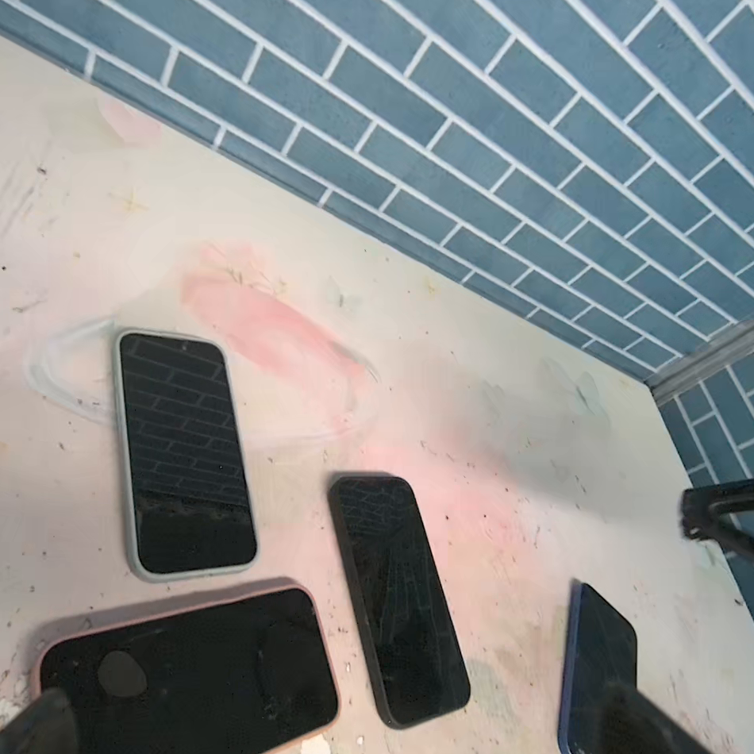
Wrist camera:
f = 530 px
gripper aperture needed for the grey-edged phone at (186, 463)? 7.2 cm
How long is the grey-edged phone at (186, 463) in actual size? 14.7 cm
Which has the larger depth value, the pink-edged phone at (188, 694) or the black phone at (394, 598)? the black phone
